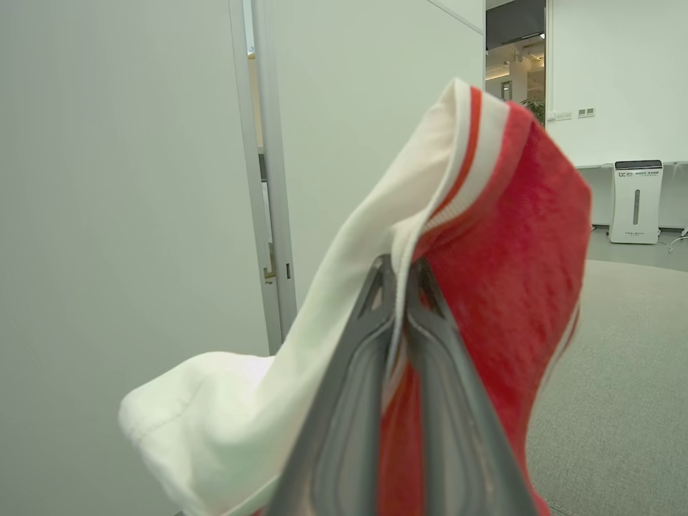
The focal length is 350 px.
(1) Is the spot at <347, 72> more in the foreground than the spot at <155, 302>? Yes or no?
Solution: no
(2) Which is closer to where the photo was taken from, the spot at <296, 130> or the spot at <666, 49>?
Solution: spot at <296, 130>
(3) is the spot at <585, 34> behind the spot at <380, 56> depth-wise
Yes or no?
Solution: yes
(4) If you stretched a string from the spot at <168, 249> straight to the spot at <585, 34>, how long would it be? Answer in centimeters. Leave out the unit.
Solution: 413.6
(5) Give the depth of the spot at <168, 249> relative to the camera. Answer in centimeters. Leave out the unit.
Solution: 64.3
(6) Now find how far the spot at <155, 302> is from the spot at <347, 72>. Answer in centimeters. Leave out the unit.
Solution: 66.5
(7) The spot at <296, 130> from the spot at <666, 49>, distance? Answer in centimeters. Leave out the unit.
Solution: 371.6
